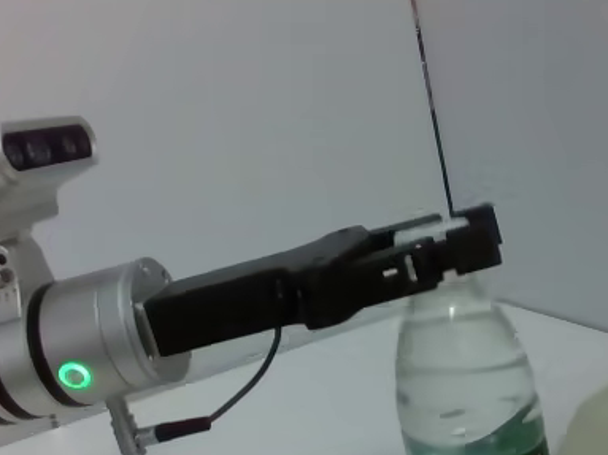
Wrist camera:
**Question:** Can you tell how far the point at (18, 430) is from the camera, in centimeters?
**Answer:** 82.2 cm.

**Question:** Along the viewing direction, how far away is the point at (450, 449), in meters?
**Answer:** 0.370 m.

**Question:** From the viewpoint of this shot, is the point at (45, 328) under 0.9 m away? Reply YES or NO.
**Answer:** YES.

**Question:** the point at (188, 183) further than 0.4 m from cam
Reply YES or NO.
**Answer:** YES.

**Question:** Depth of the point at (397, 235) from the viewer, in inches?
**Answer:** 15.5 in.

